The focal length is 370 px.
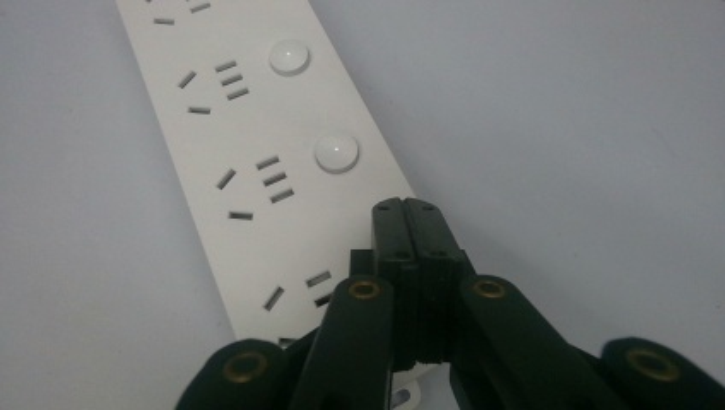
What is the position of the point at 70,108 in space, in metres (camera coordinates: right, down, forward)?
(-0.126, -0.042, 0.160)

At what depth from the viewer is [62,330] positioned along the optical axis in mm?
133

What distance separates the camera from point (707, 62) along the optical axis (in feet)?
0.569

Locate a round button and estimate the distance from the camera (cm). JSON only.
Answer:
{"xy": [335, 152], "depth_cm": 11.9}

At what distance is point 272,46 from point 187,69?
3.1 centimetres

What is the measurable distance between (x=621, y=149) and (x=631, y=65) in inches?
1.79

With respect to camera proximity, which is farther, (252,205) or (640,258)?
(640,258)

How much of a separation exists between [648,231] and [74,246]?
227 millimetres

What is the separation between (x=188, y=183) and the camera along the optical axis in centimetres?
11.8

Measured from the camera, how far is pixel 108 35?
171 millimetres

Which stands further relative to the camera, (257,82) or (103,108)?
(103,108)

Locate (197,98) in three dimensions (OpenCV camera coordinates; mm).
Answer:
(-56, -37, 126)

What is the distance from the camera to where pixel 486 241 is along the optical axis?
0.146 m

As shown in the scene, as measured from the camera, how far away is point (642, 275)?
14.3 centimetres

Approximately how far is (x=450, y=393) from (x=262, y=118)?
10.8cm

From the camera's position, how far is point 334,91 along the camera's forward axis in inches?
5.02

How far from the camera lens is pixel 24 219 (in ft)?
0.475

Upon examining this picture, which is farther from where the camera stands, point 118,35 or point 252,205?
point 118,35
